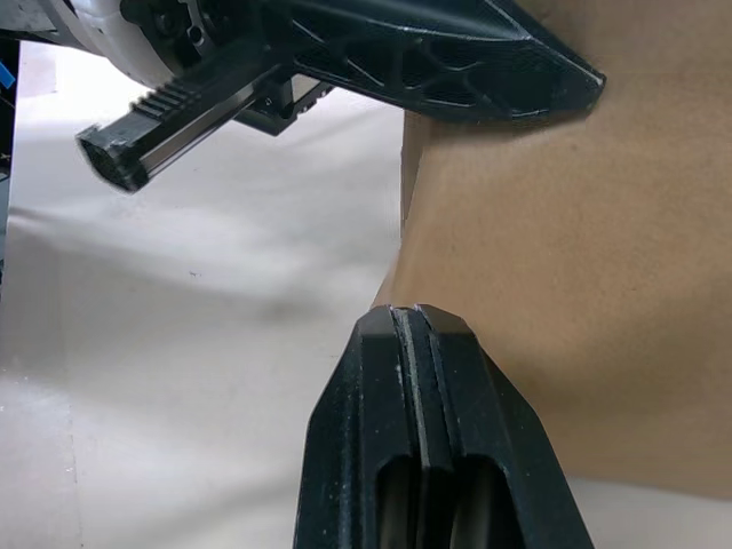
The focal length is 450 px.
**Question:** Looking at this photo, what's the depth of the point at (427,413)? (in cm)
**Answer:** Roughly 6.3cm.

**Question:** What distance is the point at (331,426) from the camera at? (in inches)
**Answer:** About 2.5in.

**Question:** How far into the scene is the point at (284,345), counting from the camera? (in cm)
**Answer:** I'd estimate 18.3cm.

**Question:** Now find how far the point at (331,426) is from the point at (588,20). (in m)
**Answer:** They're about 0.089m apart.

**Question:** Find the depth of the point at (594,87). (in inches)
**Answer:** Around 3.4in.

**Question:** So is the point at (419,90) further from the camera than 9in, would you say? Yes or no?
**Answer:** no

